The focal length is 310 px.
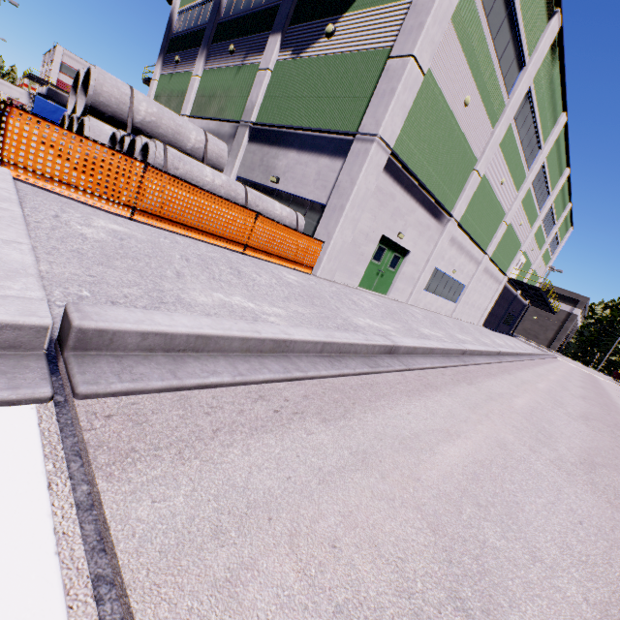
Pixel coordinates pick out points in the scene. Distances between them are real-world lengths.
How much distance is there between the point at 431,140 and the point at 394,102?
332 centimetres

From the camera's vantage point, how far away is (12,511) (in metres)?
1.15

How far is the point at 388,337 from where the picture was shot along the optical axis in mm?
5582

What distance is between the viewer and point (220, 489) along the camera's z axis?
160 centimetres

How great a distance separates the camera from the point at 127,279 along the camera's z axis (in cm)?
434

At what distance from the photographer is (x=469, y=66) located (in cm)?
1205

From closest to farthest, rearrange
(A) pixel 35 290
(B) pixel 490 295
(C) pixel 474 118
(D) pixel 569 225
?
(A) pixel 35 290 → (C) pixel 474 118 → (B) pixel 490 295 → (D) pixel 569 225

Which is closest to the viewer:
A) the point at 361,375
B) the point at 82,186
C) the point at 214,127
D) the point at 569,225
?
the point at 361,375

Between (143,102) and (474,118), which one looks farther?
(474,118)

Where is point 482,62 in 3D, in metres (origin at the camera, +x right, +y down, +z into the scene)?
(6.98, -9.99, 12.51)

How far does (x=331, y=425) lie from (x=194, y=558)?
4.94 feet

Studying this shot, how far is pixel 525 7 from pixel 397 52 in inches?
304

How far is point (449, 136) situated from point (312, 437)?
14988 mm

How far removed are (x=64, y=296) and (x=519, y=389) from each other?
9.26m

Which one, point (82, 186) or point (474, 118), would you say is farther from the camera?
point (474, 118)

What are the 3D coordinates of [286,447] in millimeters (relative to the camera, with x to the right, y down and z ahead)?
(-163, 939, 2123)

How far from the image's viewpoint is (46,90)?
63.9 meters

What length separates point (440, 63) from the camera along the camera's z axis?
1094 cm

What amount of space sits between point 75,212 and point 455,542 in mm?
6856

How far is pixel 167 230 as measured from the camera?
7.57 m

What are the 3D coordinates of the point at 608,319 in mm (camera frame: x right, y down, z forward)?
(54590, 1681, 56625)

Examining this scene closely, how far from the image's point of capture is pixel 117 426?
5.60 feet

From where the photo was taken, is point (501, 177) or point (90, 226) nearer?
point (90, 226)
